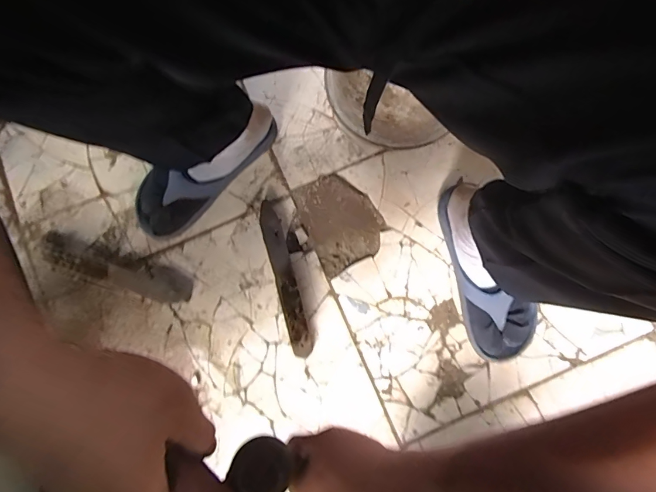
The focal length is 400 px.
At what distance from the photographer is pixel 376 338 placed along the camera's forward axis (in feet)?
1.92

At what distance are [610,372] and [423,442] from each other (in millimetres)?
283

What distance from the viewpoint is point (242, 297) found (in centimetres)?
59.8

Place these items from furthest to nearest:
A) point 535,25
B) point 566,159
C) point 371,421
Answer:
point 371,421 > point 535,25 > point 566,159

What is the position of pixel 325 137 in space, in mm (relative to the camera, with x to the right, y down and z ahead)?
(-4, -169, 619)

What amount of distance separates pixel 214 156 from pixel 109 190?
229 millimetres

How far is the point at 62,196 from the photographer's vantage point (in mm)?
617

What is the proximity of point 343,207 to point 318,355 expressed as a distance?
0.750 feet

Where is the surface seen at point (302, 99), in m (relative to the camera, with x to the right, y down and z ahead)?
(-0.040, -0.231, 0.624)

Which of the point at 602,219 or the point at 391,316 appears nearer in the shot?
the point at 602,219

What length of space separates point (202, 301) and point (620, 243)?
520 mm

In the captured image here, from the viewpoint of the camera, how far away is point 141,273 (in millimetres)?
591

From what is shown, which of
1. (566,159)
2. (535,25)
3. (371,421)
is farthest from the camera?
(371,421)

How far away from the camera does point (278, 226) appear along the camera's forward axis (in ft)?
1.96

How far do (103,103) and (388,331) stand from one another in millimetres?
451

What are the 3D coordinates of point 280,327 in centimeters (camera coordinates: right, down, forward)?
(-7.1, 12.0, 58.8)

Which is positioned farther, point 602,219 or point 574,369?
point 574,369

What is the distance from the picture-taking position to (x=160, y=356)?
0.58m

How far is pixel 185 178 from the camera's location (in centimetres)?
54.1

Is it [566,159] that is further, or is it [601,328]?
[601,328]

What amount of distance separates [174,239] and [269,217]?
149 millimetres

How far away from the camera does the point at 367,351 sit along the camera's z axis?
58.3cm

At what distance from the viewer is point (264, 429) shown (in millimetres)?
565
